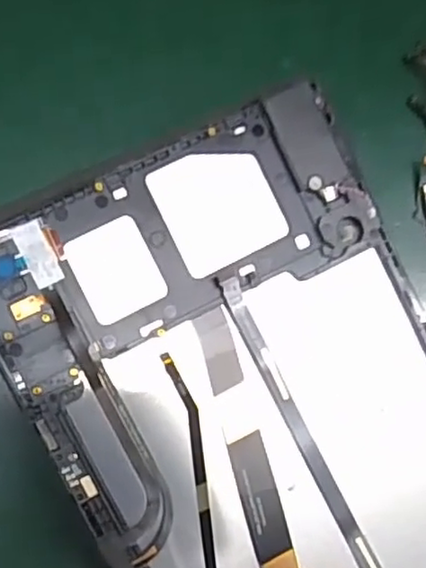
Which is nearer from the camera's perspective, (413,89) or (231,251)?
(231,251)

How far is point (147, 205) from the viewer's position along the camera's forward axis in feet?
0.792

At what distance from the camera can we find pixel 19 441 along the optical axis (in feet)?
0.772

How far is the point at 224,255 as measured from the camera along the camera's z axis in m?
0.244

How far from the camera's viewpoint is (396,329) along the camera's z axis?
259 millimetres

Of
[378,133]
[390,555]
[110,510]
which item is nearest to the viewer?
[110,510]

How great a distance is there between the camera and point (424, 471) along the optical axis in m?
0.249

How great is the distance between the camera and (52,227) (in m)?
0.231

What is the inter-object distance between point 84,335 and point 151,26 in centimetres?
13.0

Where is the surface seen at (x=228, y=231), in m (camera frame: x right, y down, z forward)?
(0.005, -0.018, 0.247)

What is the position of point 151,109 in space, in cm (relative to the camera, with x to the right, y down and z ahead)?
(-2.6, -6.6, 27.4)

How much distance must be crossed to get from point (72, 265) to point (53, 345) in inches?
1.16

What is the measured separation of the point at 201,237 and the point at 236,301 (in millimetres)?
27

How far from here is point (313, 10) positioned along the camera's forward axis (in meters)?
0.300

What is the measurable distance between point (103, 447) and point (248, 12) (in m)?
0.185

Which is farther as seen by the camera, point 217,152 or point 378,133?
point 378,133

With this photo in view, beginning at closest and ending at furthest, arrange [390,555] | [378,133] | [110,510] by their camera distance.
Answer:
[110,510] < [390,555] < [378,133]

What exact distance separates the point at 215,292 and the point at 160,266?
2.2cm

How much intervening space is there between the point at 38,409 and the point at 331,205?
0.433ft

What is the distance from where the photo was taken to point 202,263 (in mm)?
241

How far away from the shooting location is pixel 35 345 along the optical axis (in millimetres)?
220

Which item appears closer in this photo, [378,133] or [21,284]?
[21,284]

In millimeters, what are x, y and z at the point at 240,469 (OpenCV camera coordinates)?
(10, 68, 228)
